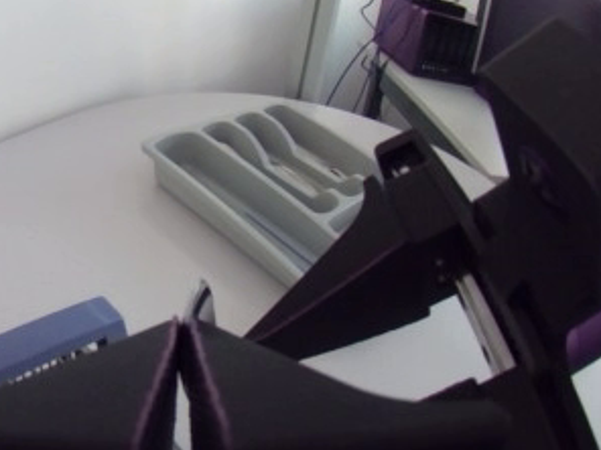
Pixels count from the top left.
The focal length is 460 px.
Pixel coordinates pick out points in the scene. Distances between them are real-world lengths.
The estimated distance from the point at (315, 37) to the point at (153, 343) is 35.2 in.
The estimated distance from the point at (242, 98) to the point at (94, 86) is 11.4 in.
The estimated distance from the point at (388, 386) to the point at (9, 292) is 15.7 in.
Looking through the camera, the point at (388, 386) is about 17.2 in away.
